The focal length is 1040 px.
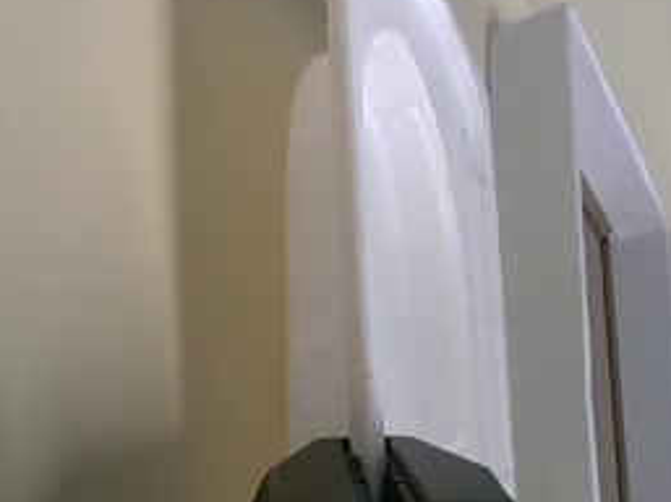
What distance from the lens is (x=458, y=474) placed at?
0.273ft

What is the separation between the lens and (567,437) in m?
0.192

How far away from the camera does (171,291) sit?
0.123m

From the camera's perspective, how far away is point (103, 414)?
0.106m

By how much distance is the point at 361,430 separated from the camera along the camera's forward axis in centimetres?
9.4

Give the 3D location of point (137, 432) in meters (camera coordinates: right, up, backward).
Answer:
(-0.022, -0.020, -0.110)

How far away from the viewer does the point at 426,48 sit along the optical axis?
18.8 cm

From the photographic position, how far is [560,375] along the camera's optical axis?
0.202 meters

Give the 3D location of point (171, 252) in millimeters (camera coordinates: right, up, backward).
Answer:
(-20, 0, -126)

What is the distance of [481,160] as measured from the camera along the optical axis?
22.1 centimetres

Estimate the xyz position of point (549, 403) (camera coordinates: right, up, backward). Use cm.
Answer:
(4.1, -3.0, -19.9)

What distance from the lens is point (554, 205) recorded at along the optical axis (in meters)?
0.237
